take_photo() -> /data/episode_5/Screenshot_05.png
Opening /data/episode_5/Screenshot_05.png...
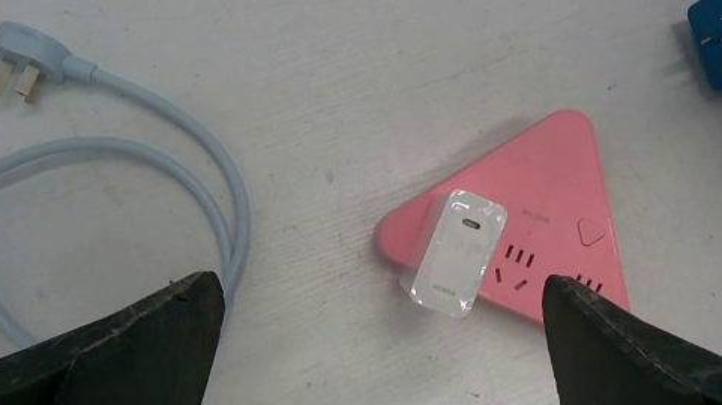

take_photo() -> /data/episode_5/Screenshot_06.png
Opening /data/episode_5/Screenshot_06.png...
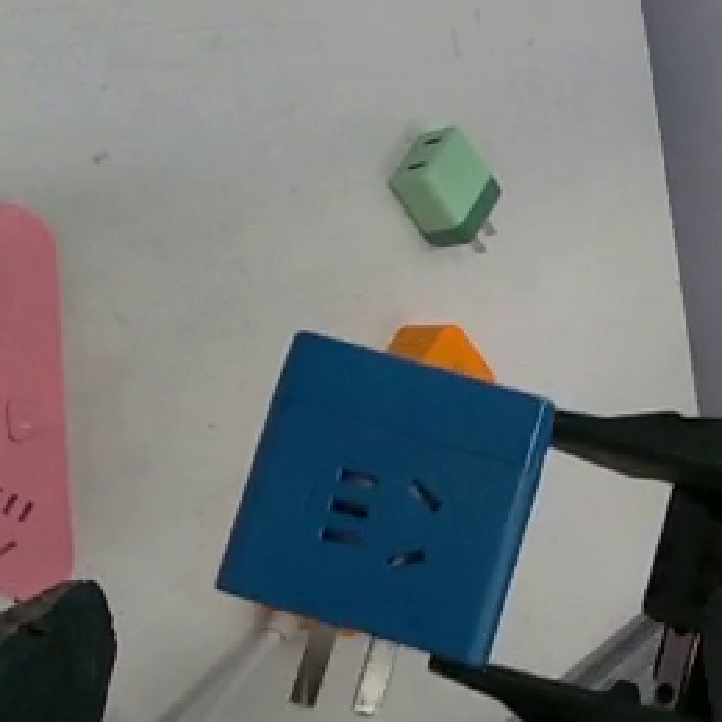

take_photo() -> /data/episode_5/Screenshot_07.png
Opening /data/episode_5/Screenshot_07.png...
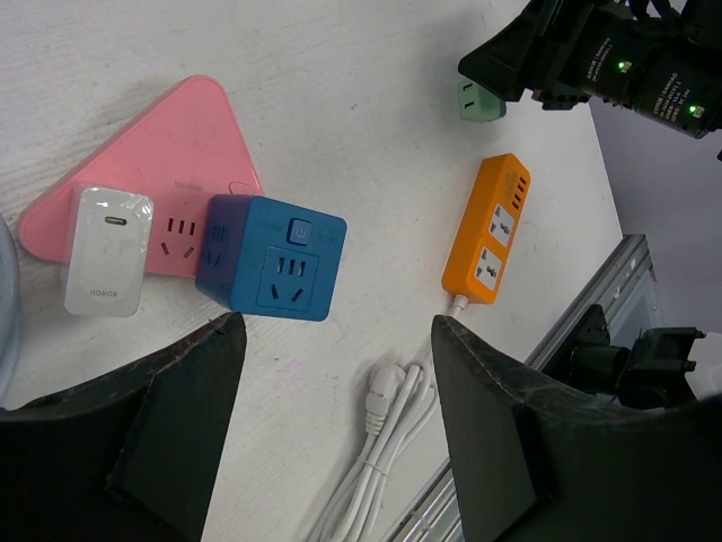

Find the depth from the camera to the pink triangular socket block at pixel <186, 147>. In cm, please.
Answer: 24.9 cm.
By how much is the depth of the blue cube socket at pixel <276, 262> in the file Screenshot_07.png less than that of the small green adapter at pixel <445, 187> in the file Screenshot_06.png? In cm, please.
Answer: 30.3 cm.
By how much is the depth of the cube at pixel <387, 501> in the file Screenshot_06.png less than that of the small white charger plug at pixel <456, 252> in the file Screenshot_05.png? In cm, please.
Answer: 3.4 cm.
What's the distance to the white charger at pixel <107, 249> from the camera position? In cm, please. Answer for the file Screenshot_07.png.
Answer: 18.7 cm.
